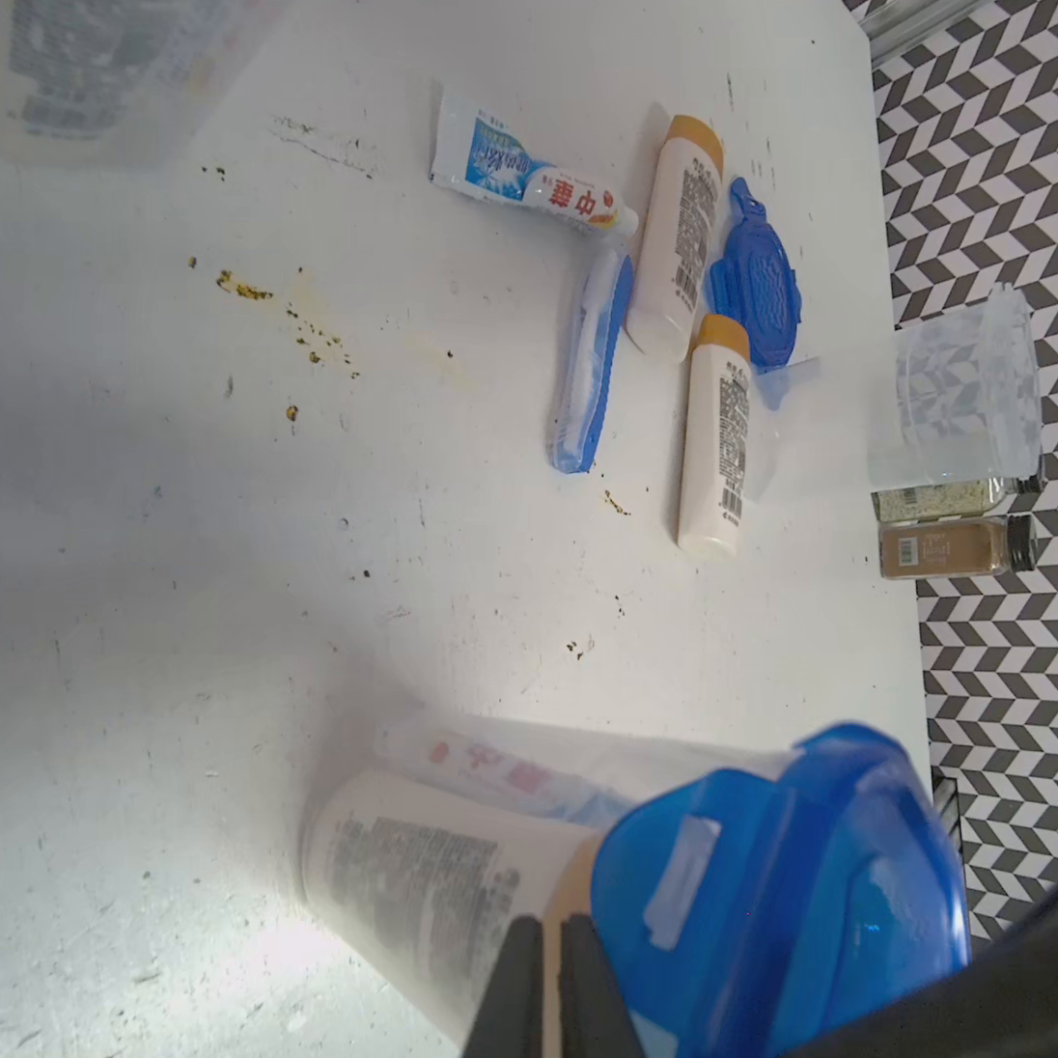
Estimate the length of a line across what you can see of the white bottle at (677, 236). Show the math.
Real size ≈ 12.3 cm
Opposite edges: (654, 356), (700, 120)
Size in pixels = √((700 − 654)² + (356 − 120)²) = 240 px
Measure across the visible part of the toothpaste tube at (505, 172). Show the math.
Real size ≈ 8.5 cm
Opposite edges: (436, 133), (612, 232)
Size in pixels = √((612 − 436)² + (232 − 133)²) = 202 px
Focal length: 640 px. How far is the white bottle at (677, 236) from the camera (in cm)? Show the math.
Distance = focal length × real size / size in pixels = 640 × 12.3 / 240 = 32.8 cm
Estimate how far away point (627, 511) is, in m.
0.31
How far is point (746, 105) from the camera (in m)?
0.43
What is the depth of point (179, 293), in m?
0.17
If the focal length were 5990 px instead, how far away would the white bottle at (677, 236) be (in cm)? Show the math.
Distance = focal length × real size / size in pixels = 5990 × 12.3 / 240 = 307.0 cm
